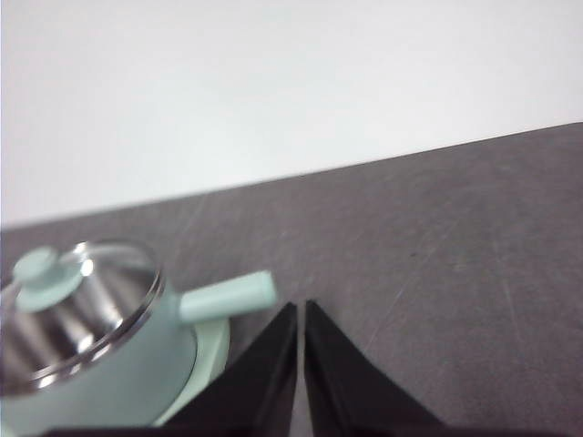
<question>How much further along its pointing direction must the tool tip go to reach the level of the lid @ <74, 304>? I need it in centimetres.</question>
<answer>16.0 centimetres.</answer>
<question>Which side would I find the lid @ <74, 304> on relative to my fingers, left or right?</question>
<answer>Left.</answer>
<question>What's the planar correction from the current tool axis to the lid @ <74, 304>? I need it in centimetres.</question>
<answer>Left by 16.8 centimetres / down by 10.0 centimetres.</answer>
